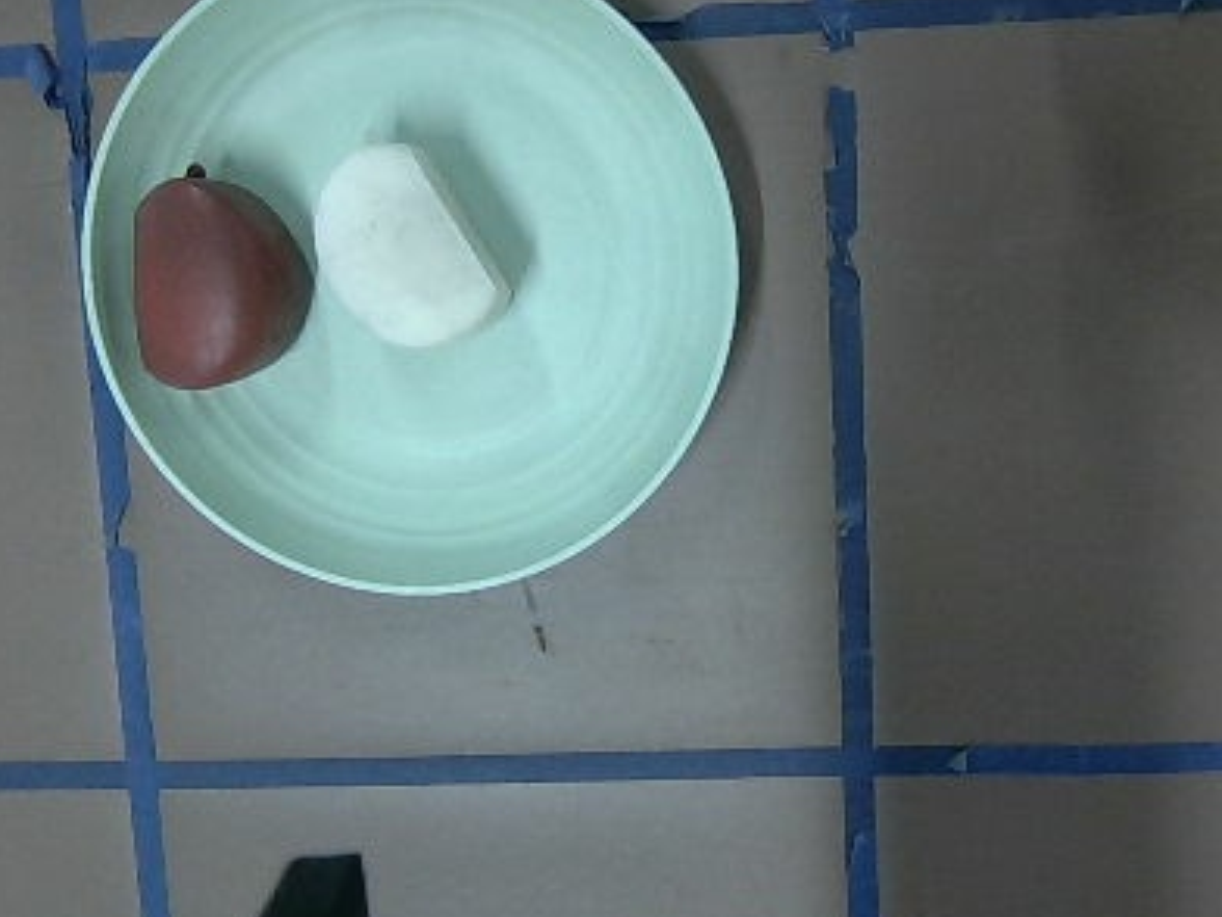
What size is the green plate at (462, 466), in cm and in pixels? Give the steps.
Actual size ≈ 19.9 cm
Edges: (175, 27), (644, 497)
Size in pixels = √((644 - 175)² + (497 - 27)²) = 664 px
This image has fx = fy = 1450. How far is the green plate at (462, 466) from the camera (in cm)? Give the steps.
Distance = focal length · actual size / size in pixels = 1450 · 19.9 / 664 = 43.5 cm
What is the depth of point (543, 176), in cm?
45.2
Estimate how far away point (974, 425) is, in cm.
45.8
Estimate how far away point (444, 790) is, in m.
0.486
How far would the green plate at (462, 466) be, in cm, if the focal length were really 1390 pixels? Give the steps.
Distance = focal length · actual size / size in pixels = 1390 · 19.9 / 664 = 41.7 cm
